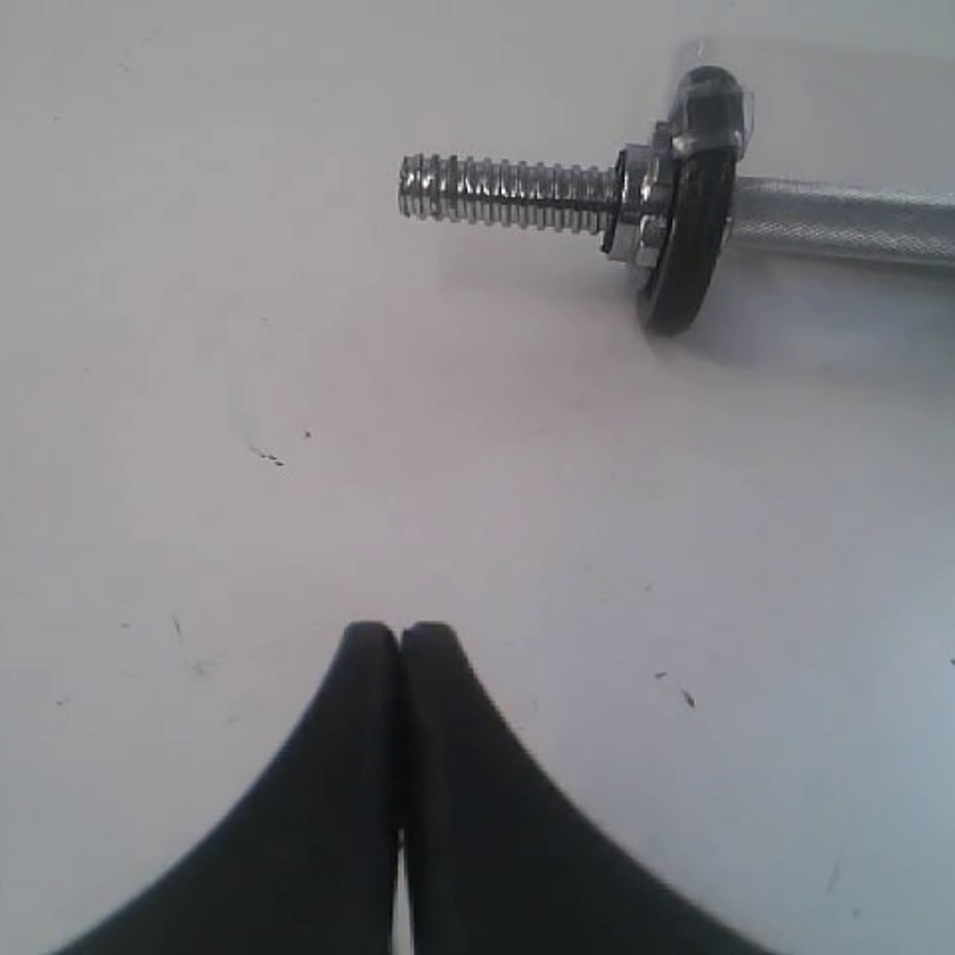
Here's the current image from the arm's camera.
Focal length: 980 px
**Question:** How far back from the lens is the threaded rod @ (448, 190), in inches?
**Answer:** approximately 14.0 inches

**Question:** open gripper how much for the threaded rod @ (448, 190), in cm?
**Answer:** approximately 2.1 centimetres

